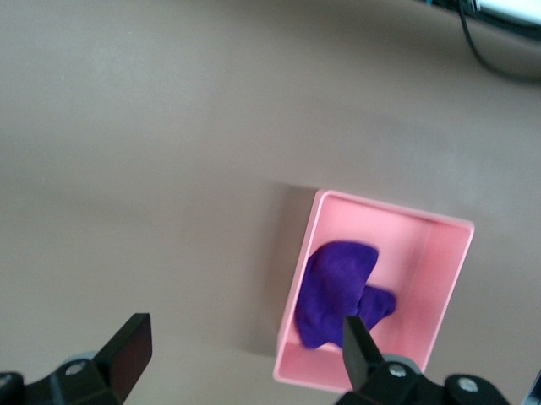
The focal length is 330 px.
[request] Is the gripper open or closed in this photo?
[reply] The gripper is open, with its two dark fingers spread well apart.
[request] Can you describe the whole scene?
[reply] A pink rectangular bin with a crumpled purple cloth inside sits on a plain, light greyish-beige surface. Two dark gripper fingers reach in from the bottom of the view, and a black cable shows in the top right corner.
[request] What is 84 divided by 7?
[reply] 84 divided by 7 is 12.
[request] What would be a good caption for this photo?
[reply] A purple cloth lies in a pink bin beneath a robot gripper.
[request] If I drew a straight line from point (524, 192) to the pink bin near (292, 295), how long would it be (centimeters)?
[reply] 46.0 centimetres
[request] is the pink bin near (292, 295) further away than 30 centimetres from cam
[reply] Yep
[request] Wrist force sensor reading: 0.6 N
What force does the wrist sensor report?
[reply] The wrist sensor reports 0.6 N.
